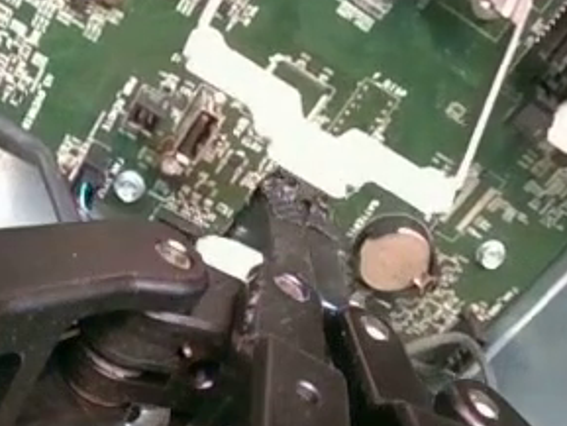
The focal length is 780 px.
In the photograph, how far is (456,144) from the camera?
0.672 feet

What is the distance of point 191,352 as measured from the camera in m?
0.11

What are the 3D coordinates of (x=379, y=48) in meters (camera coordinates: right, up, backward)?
(0.023, 0.039, -0.193)

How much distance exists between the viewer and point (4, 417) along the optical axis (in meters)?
0.09

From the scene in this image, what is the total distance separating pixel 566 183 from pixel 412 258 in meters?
0.04

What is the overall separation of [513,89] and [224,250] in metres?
0.10

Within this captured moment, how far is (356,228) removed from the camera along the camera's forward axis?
21.6 cm

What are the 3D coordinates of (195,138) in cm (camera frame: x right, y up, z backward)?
(-2.2, 1.8, -19.0)

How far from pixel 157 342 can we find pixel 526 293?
0.15 metres

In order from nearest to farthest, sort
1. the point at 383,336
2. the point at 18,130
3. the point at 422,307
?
1. the point at 383,336
2. the point at 18,130
3. the point at 422,307

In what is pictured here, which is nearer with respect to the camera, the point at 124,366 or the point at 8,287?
the point at 8,287

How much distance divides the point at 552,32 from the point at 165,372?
0.429 feet

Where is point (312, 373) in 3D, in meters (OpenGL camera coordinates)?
(0.004, -0.020, -0.095)

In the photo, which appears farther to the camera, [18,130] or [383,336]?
[18,130]

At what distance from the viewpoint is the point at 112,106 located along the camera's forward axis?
197 mm

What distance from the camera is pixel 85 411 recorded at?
103 millimetres

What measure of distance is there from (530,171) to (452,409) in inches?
4.31

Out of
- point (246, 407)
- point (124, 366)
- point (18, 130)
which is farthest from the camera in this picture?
point (18, 130)

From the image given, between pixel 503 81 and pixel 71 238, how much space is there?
13.1cm

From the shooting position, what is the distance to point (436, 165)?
208 mm

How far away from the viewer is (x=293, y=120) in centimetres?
14.7

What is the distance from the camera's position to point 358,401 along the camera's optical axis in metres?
0.11
